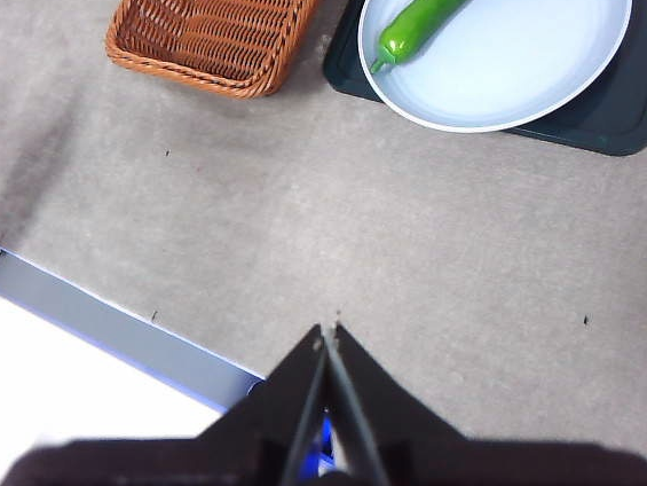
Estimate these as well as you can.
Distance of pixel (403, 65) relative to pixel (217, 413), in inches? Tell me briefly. Pixel (217, 413) and pixel (403, 65) are 13 inches apart.
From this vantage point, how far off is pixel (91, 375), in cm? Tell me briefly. In this image, the depth of pixel (91, 375) is roughly 49 centimeters.
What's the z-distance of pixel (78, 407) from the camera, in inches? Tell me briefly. The range from the camera to pixel (78, 407) is 19 inches.
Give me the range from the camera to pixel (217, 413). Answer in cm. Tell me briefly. Along the camera's viewing axis, pixel (217, 413) is 43 centimeters out.
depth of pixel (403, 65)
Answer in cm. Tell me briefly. In this image, the depth of pixel (403, 65) is roughly 43 centimeters.
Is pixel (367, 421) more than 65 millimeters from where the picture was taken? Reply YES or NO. YES
